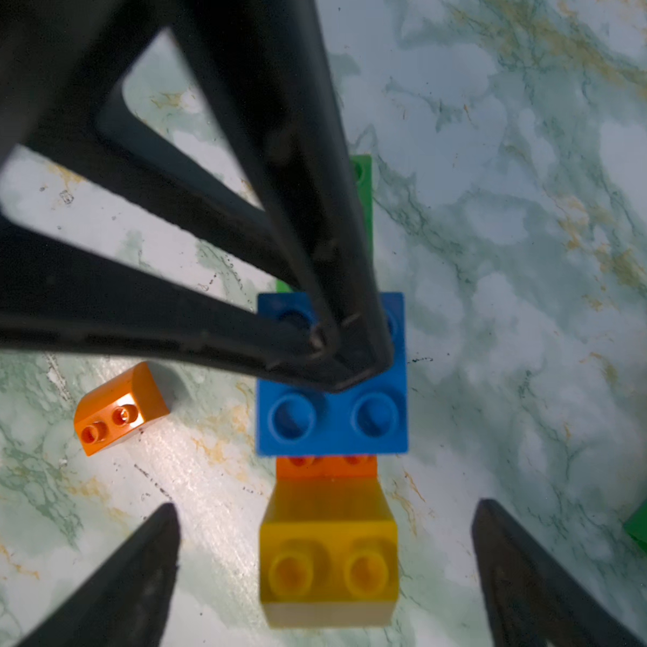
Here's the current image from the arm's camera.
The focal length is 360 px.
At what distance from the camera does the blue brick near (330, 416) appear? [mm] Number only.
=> 71
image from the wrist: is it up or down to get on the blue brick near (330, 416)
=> up
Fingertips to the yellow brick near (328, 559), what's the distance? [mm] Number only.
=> 20
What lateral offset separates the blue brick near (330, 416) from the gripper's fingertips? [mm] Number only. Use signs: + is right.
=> +2
